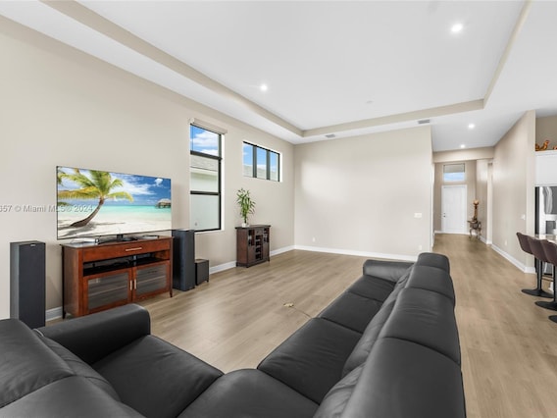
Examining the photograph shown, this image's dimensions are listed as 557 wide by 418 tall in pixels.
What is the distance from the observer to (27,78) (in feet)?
9.05

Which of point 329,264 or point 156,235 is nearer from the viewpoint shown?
point 156,235

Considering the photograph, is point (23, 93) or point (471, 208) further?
point (471, 208)

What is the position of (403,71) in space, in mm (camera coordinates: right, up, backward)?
(1809, 1995, -3781)

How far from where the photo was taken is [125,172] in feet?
11.7

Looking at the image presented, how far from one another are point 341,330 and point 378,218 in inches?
205

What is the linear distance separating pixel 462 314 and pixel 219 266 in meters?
3.89

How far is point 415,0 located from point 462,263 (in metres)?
5.28

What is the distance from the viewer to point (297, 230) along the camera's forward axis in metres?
7.68

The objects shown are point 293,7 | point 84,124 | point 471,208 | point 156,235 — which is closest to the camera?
point 293,7

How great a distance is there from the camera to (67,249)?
2.91 metres

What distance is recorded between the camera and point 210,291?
3.90m

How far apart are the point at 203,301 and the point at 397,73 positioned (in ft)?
14.0

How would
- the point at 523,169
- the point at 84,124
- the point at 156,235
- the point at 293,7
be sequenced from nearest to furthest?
1. the point at 293,7
2. the point at 84,124
3. the point at 156,235
4. the point at 523,169

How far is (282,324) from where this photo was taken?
285cm

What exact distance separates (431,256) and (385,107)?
388 cm

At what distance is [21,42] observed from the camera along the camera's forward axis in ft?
8.86

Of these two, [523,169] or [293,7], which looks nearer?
[293,7]

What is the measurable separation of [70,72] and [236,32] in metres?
1.98

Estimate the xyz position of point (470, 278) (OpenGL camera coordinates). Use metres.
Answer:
(3.37, -1.22, -4.58)

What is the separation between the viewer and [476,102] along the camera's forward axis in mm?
4807

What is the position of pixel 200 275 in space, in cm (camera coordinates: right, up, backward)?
(-126, -107, -425)

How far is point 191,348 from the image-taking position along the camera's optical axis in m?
2.37
